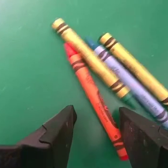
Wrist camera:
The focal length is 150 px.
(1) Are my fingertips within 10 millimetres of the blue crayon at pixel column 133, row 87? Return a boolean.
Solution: false
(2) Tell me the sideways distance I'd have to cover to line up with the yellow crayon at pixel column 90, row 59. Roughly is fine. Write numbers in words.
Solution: left: four millimetres
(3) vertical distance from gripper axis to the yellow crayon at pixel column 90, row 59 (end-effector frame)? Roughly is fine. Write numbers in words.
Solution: up: thirty-six millimetres
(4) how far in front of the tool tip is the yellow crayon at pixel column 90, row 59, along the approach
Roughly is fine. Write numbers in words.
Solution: thirteen millimetres
